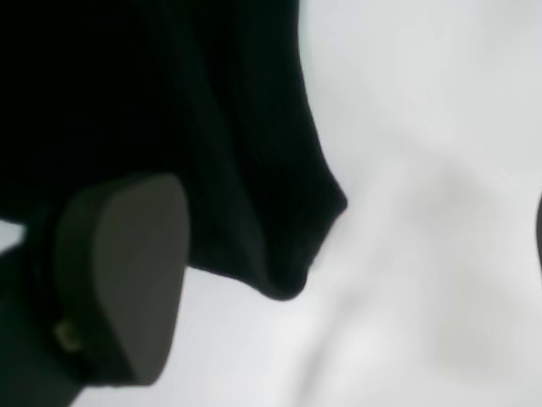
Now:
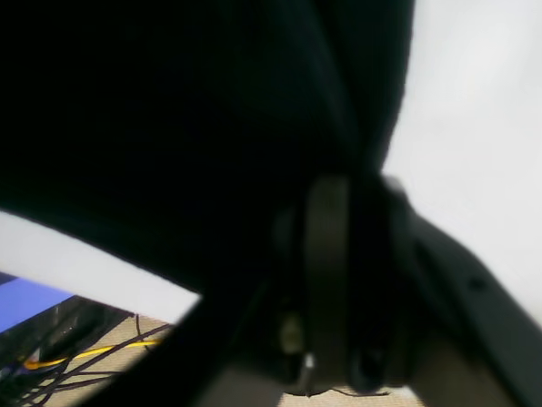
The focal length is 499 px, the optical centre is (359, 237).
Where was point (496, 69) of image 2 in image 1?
[226, 396]
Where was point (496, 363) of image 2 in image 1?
on the gripper
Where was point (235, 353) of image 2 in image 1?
on the gripper
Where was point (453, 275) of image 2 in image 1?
on the gripper
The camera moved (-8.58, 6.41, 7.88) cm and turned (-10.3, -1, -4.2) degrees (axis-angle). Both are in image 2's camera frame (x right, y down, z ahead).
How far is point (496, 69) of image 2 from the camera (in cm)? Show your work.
Match in image 1: (226, 396)
Lens distortion: small
Without the rotation = (226, 396) rotated by (10.3, 1, 4.2) degrees = (233, 292)
Disparity in x = 233 - 496 = -263 px
Pixels from centre = 233 - 359 = -126 px
Depth = (focal length * move right - pixels from centre * move ahead) / disparity = (499 * (-8.58) - (-126) * 7.88) / (-263) = (-4281.42 - (-992.88)) / (-263) = -3288.54 / (-263) = 12.5 cm
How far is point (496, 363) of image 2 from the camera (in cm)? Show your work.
Match in image 1: it moves with the camera, so can't triangulate
Depth by eye ~ 6.4 cm
